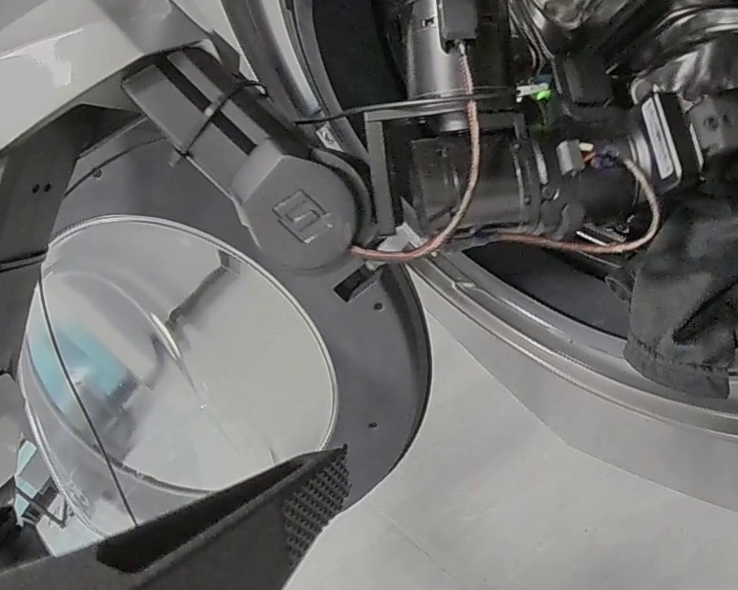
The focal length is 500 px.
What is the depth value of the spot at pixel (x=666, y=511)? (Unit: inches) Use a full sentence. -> The depth of the spot at pixel (x=666, y=511) is 19.0 inches.
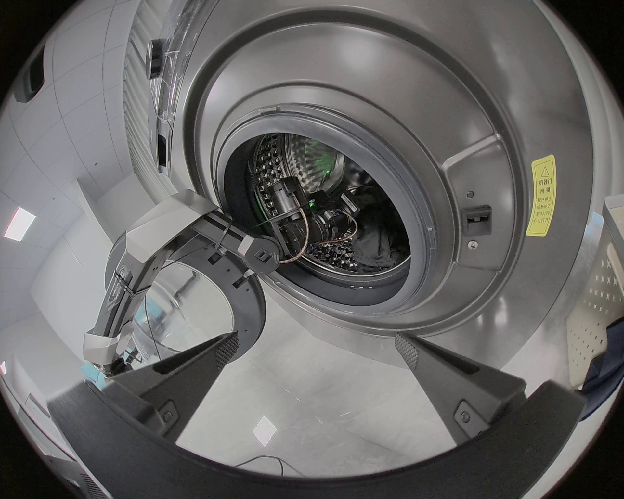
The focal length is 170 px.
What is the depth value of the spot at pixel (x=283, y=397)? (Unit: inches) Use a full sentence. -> The depth of the spot at pixel (x=283, y=397) is 19.0 inches.
